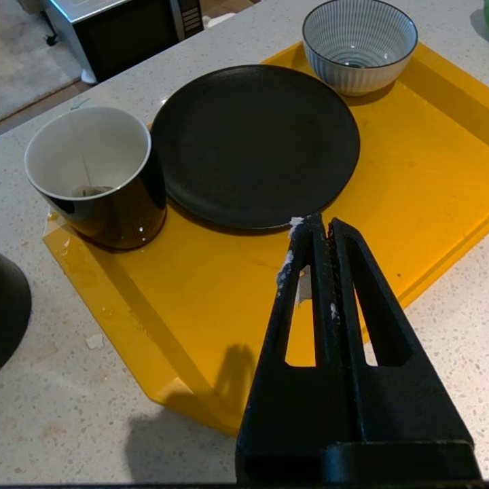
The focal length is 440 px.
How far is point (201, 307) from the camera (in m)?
0.366
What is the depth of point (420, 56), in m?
0.479
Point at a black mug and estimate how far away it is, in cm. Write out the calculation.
Position in the image: (92, 165)
Edges: (53, 120), (160, 227)
Apparent size = √((160 − 53)² + (227 − 120)²) = 151 px
Real size ≈ 11.5 cm
Depth = focal length × real size / apparent size = 440 × 11.5 / 151 = 33.5 cm
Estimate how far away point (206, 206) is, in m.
0.397
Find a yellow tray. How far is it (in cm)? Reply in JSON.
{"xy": [177, 296], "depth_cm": 37.0}
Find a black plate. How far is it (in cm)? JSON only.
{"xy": [255, 136], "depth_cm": 44.2}
